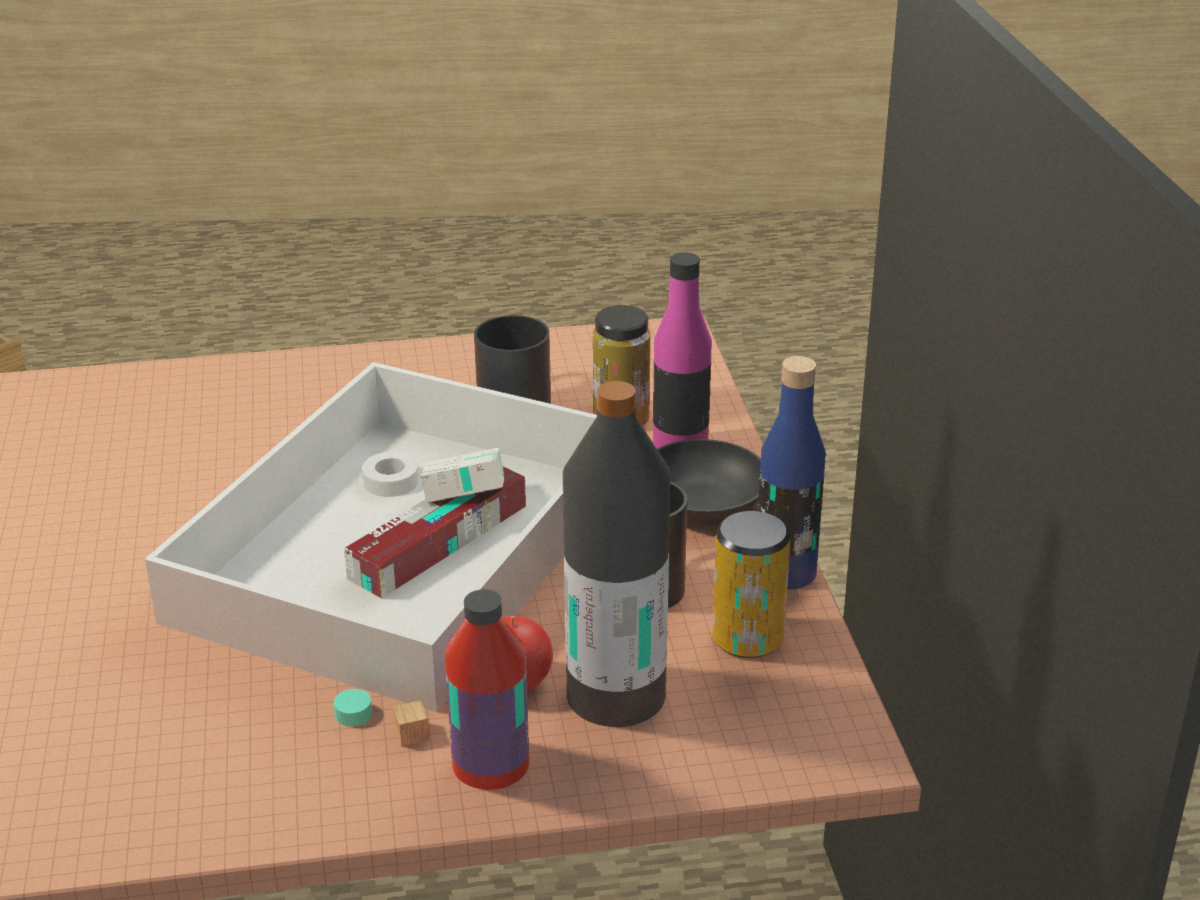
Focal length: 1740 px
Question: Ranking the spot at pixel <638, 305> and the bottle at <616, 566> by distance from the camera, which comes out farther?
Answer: spot at pixel <638, 305>

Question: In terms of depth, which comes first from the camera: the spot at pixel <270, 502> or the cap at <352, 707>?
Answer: cap at <352, 707>

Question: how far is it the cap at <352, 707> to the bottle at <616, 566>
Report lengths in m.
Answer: 0.28

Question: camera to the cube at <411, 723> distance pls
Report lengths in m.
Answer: 1.47

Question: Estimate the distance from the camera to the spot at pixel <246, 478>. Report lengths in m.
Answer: 1.70

